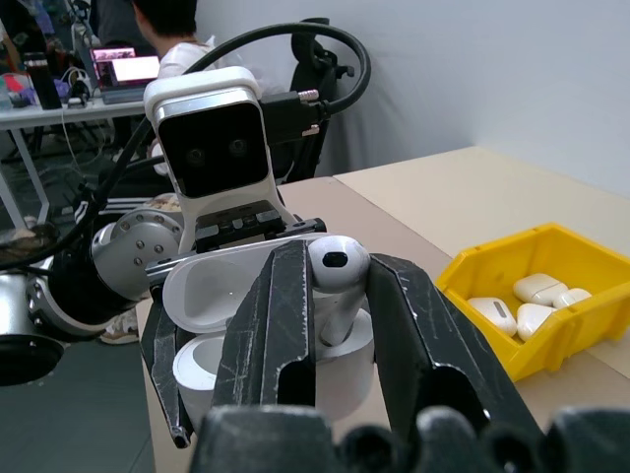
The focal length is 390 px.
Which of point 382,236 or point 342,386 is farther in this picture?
point 382,236

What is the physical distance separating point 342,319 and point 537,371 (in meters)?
0.317

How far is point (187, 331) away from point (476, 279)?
34.6 cm

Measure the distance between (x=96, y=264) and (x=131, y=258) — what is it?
2.4 cm

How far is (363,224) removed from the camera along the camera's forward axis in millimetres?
603

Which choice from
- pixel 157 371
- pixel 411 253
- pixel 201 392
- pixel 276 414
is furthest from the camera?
pixel 411 253

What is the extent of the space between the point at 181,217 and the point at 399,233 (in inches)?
15.46

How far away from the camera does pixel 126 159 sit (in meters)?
0.202

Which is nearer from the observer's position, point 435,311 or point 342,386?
point 435,311

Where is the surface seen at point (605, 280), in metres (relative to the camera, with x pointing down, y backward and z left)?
(0.047, -0.387, -0.296)

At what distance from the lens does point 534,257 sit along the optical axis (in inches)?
17.17

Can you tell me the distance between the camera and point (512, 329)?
1.194 ft

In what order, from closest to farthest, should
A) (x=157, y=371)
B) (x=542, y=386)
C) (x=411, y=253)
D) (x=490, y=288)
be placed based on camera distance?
(x=157, y=371) → (x=542, y=386) → (x=490, y=288) → (x=411, y=253)

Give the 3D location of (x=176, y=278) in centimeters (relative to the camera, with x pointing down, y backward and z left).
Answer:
(1.4, -12.0, 4.1)

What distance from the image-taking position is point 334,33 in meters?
0.210

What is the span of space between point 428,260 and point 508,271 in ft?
0.328

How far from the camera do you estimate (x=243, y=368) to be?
59 millimetres

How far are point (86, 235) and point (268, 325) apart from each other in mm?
228

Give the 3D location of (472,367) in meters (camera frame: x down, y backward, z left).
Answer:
(0.021, -0.061, -0.025)

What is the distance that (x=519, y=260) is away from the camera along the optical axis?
42.5 cm

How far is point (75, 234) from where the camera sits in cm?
23.9

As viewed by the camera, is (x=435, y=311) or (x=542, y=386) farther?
(x=542, y=386)

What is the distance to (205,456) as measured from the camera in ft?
0.147
